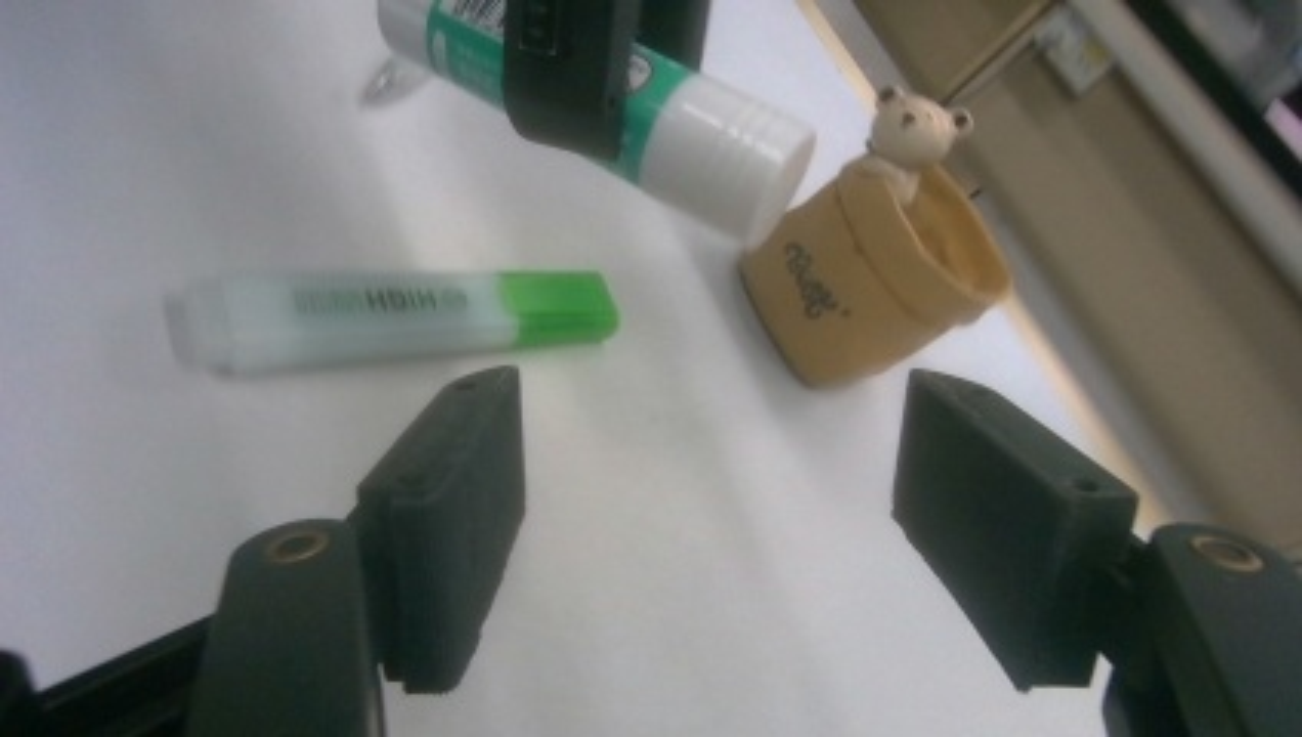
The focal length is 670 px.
- In this image, is the green glue stick seen at (259, 323) narrower than 1 cm?
- No
- For the green cap seen at (557, 302) and the green glue stick seen at (259, 323), which is farther from the camera?
- The green cap
- How much length does the green glue stick seen at (259, 323) have?
- 12.2 cm
- What's the grasp width for the green cap seen at (557, 302)?
- 2.3 cm
